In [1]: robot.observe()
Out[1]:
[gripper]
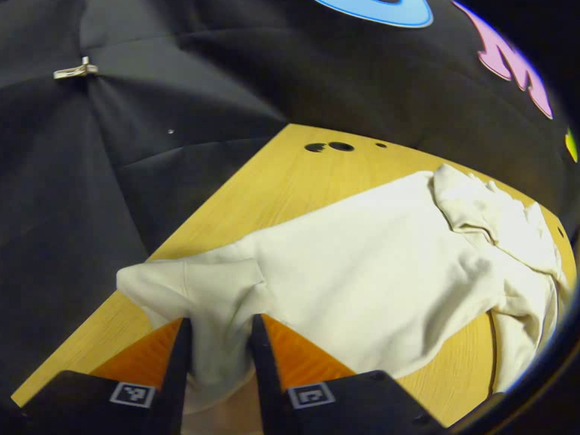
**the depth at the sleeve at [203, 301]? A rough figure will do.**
about 14 cm

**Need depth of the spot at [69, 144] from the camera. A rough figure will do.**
about 30 cm

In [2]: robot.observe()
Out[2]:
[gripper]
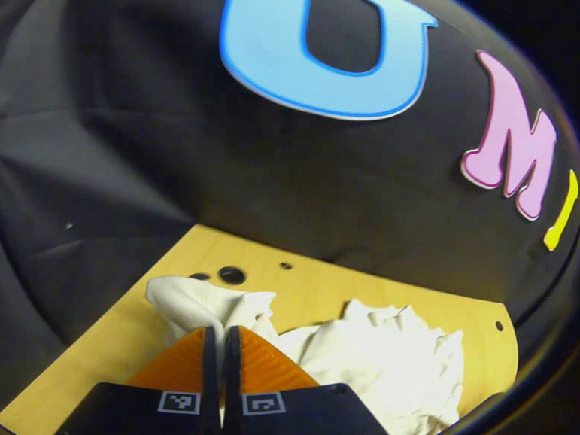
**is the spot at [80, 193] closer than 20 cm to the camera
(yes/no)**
no

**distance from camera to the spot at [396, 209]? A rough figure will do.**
about 41 cm

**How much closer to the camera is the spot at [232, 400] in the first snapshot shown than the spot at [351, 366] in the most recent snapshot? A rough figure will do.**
19 cm

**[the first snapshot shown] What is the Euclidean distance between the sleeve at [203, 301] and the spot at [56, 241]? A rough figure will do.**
about 44 cm

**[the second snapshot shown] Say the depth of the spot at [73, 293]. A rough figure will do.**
about 38 cm

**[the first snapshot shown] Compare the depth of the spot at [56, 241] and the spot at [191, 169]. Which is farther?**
the spot at [191, 169]

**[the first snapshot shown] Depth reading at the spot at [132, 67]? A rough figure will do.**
about 35 cm

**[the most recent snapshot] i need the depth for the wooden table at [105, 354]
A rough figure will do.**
about 20 cm

